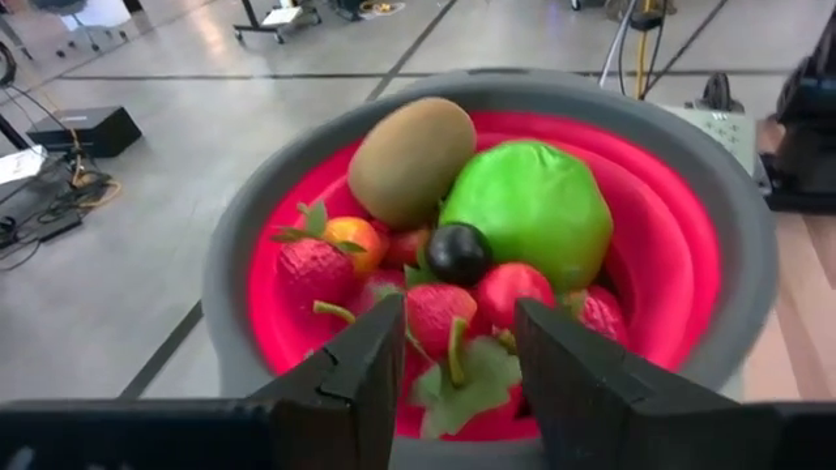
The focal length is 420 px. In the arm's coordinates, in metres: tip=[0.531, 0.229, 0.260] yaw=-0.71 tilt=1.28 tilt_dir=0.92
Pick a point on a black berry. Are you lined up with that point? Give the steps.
Black berry: pixel (459, 251)
Where the gripper would land if lowered straight down: (472, 380)
Error right in the image: about 0.000 m
Error up in the image: about 0.042 m
Image right, in the arm's axes = (cos(yaw), sin(yaw)) = (cos(-0.71), sin(-0.71)) = (0.758, -0.652)
Image up, in the arm's axes = (-sin(yaw), cos(yaw)) = (0.652, 0.758)
Move = error right * image right + error up * image up = 0.000 * (0.758, -0.652) + 0.042 * (0.652, 0.758) = (0.027, 0.032) m
Goal = tip + move = (0.531, 0.229) + (0.027, 0.032) = (0.558, 0.261) m
Length of the move = sqrt(0.027^2 + 0.032^2) = 0.042 m
Lined up (within 0.02 m)? 0.042 >= 0.02, so no
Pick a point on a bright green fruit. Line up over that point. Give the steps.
Bright green fruit: pixel (530, 208)
Where the gripper would land if lowered straight down: (472, 380)
Error right in the image: about 0.030 m
Error up in the image: about 0.062 m
Image right, in the arm's axes = (cos(yaw), sin(yaw)) = (cos(-0.71), sin(-0.71)) = (0.758, -0.652)
Image up, in the arm's axes = (-sin(yaw), cos(yaw)) = (0.652, 0.758)
Move = error right * image right + error up * image up = 0.030 * (0.758, -0.652) + 0.062 * (0.652, 0.758) = (0.063, 0.027) m
Goal = tip + move = (0.531, 0.229) + (0.063, 0.027) = (0.594, 0.256) m
Length of the move = sqrt(0.063^2 + 0.027^2) = 0.069 m
Lined up to begin with (within 0.02 m)? 0.069 >= 0.02, so no
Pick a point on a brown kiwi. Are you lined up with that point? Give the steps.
Brown kiwi: pixel (408, 156)
Where the gripper would land if lowered straight down: (472, 380)
Error right in the image: about -0.018 m
Error up in the image: about 0.103 m
Image right, in the arm's axes = (cos(yaw), sin(yaw)) = (cos(-0.71), sin(-0.71)) = (0.758, -0.652)
Image up, in the arm's axes = (-sin(yaw), cos(yaw)) = (0.652, 0.758)
Move = error right * image right + error up * image up = -0.018 * (0.758, -0.652) + 0.103 * (0.652, 0.758) = (0.054, 0.090) m
Goal = tip + move = (0.531, 0.229) + (0.054, 0.090) = (0.585, 0.319) m
Length of the move = sqrt(0.054^2 + 0.090^2) = 0.105 m
Lined up (within 0.02 m)? 0.105 >= 0.02, so no
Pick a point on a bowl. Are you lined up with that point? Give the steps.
Bowl: pixel (732, 235)
Where the gripper would land if lowered straight down: (472, 380)
Error right in the image: about 0.089 m
Error up in the image: about 0.034 m
Image right, in the arm's axes = (cos(yaw), sin(yaw)) = (cos(-0.71), sin(-0.71)) = (0.758, -0.652)
Image up, in the arm's axes = (-sin(yaw), cos(yaw)) = (0.652, 0.758)
Move = error right * image right + error up * image up = 0.089 * (0.758, -0.652) + 0.034 * (0.652, 0.758) = (0.090, -0.032) m
Goal = tip + move = (0.531, 0.229) + (0.090, -0.032) = (0.621, 0.197) m
Length of the move = sqrt(0.090^2 + (-0.032)^2) = 0.096 m
Lined up (within 0.02 m)? 0.096 >= 0.02, so no
